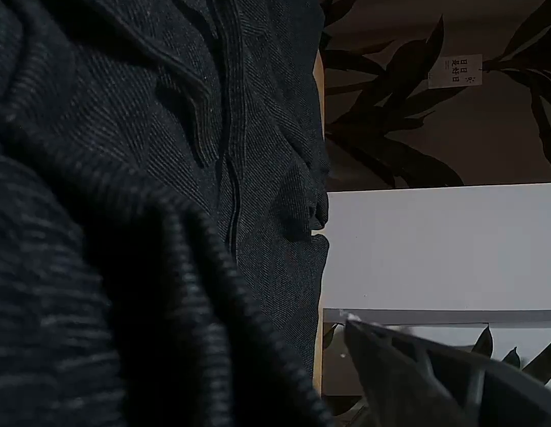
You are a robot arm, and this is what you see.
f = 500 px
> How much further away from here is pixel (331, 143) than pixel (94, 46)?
about 119.7 centimetres
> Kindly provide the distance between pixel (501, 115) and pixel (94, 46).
about 132.7 centimetres
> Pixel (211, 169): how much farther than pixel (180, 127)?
about 3.3 centimetres
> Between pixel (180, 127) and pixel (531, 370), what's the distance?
about 111.4 centimetres
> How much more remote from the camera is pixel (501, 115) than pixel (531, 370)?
about 21.2 centimetres
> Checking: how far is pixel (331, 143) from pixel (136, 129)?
about 119.5 centimetres
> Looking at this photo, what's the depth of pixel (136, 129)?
about 13.8 centimetres
